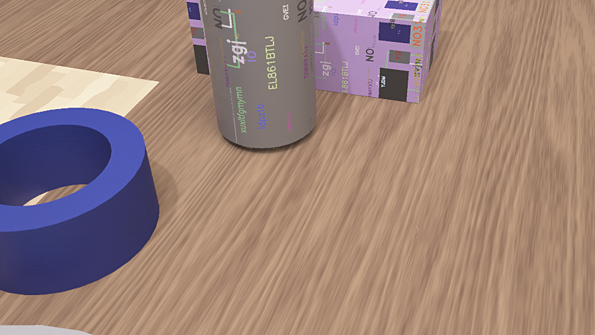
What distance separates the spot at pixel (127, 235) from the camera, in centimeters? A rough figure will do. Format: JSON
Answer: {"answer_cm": 35}
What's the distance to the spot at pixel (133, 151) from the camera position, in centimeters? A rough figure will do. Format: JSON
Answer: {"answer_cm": 37}
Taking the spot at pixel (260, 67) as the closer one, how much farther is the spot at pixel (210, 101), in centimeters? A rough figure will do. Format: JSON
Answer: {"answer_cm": 10}
